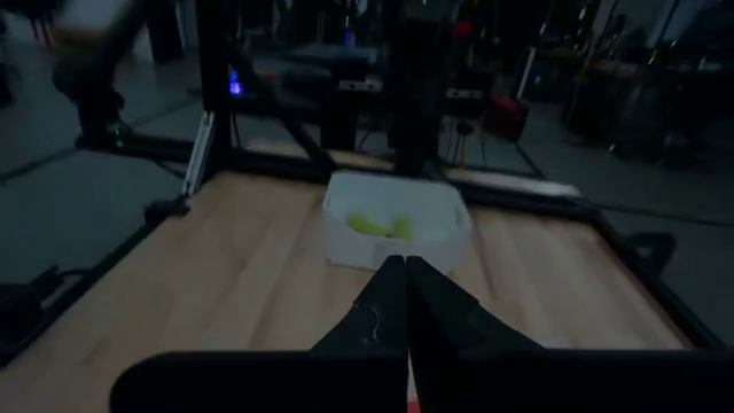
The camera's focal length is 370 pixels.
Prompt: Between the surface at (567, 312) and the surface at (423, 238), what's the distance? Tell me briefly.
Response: The distance is about 8.6 in.

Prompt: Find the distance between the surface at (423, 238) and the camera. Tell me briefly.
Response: I'd estimate 22.8 in.

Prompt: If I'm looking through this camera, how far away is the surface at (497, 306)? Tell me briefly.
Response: I'd estimate 18.6 in.

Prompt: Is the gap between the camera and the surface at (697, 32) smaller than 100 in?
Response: no

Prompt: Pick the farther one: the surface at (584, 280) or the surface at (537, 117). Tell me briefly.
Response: The surface at (537, 117) is the more distant one.

